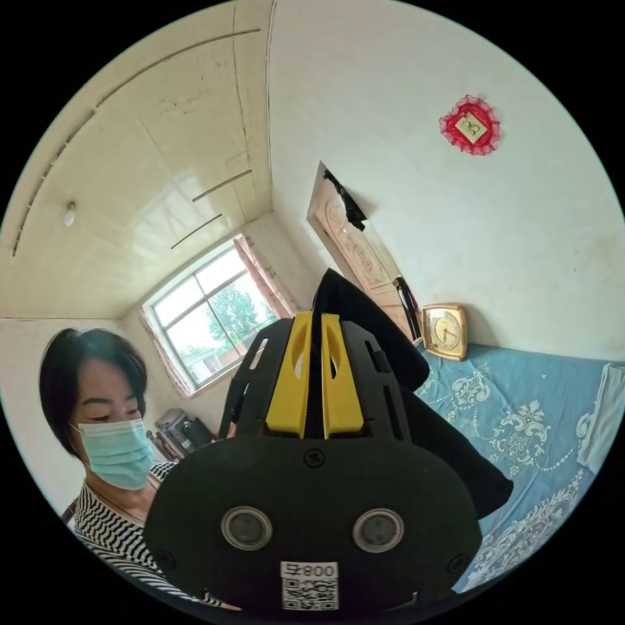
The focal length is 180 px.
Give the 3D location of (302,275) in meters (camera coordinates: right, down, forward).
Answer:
(-0.248, -0.804, 3.290)

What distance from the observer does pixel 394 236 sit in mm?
1173

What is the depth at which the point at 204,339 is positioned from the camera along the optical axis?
349.8 centimetres

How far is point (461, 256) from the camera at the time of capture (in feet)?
2.536

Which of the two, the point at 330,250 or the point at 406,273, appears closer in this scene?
the point at 406,273

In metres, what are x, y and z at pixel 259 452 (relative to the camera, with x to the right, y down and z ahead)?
(-0.017, 0.040, 0.045)

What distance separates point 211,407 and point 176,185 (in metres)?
4.194

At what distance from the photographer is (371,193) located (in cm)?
106.4

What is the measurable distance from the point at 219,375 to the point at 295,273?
2739 millimetres

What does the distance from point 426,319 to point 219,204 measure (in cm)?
297.9

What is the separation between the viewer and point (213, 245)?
3.114 meters

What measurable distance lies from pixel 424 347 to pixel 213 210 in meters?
3.189

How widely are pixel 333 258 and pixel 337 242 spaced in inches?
8.84

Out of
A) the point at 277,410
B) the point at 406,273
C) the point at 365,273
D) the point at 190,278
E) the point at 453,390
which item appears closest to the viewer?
the point at 277,410

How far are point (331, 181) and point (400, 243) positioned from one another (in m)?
0.824

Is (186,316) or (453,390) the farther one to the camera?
(186,316)

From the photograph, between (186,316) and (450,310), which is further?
(186,316)

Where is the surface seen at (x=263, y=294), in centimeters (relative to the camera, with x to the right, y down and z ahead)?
(-95.4, -44.2, 322.2)

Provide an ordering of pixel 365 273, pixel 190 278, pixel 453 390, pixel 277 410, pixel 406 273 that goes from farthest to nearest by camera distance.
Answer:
pixel 190 278 > pixel 365 273 > pixel 406 273 > pixel 453 390 > pixel 277 410

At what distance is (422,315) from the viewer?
50.12 inches

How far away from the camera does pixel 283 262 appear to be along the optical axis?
3229mm

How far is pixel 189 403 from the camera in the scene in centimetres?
339.8

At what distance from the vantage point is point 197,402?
343.3cm
